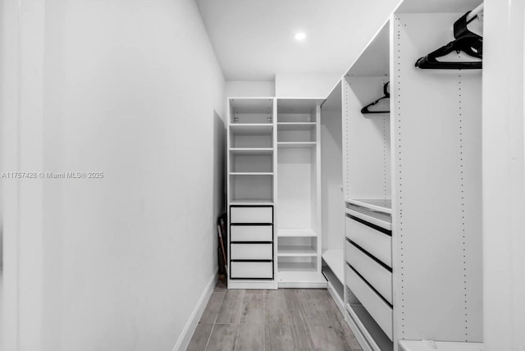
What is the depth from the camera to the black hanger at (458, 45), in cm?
135.1
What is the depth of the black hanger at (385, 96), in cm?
214.6
